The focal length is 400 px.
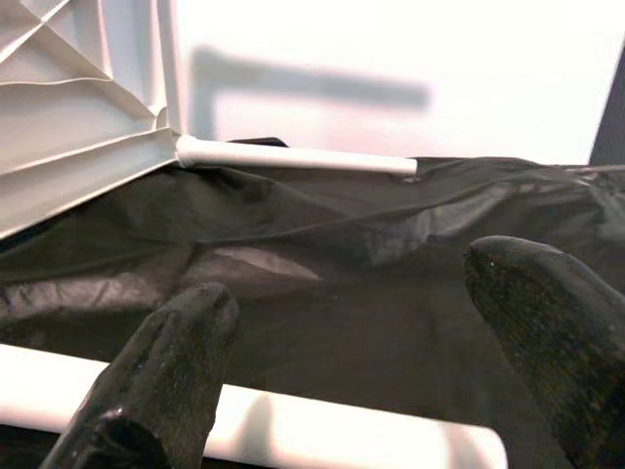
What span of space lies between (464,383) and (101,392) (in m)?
0.202

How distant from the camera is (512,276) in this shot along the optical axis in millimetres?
80

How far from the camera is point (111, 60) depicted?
1.394 feet

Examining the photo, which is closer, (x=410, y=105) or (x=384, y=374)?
(x=384, y=374)

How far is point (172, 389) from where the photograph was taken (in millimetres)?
65

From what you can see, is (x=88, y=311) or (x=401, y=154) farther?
(x=401, y=154)

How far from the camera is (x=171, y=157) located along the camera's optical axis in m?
0.585

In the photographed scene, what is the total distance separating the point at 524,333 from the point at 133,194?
48.6cm

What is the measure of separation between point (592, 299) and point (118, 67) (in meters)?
0.494

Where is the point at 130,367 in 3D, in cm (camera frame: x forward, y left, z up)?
(6.4, 3.0, -2.3)

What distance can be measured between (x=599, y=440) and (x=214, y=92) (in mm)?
812

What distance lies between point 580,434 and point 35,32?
426 mm

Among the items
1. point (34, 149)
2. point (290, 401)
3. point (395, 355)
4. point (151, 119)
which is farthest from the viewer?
point (151, 119)

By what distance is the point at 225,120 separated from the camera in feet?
2.586

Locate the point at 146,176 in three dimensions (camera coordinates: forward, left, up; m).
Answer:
(0.553, 0.232, 0.073)

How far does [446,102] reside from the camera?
0.726 meters

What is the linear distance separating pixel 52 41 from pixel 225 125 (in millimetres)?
451

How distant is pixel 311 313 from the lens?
0.892ft

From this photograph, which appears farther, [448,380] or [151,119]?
[151,119]

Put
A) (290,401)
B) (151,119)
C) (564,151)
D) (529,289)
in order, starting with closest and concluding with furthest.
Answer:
(529,289)
(290,401)
(151,119)
(564,151)

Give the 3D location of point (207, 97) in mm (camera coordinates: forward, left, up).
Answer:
(782, 209, 260)

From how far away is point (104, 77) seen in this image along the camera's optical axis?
0.418 meters

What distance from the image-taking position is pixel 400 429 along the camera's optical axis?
15.4 cm
